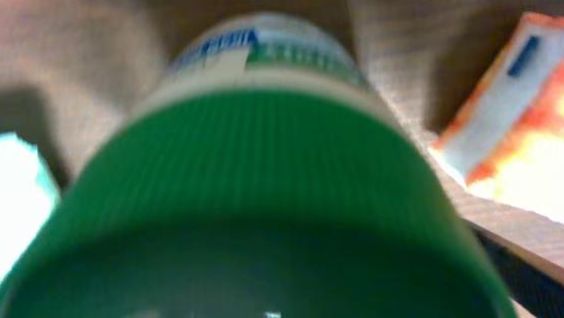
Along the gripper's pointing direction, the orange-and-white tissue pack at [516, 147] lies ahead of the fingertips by 0.3 in.
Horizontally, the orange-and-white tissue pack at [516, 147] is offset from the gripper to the right.
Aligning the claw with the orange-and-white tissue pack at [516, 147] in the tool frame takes 2.6 in to the right and 1.2 in up.
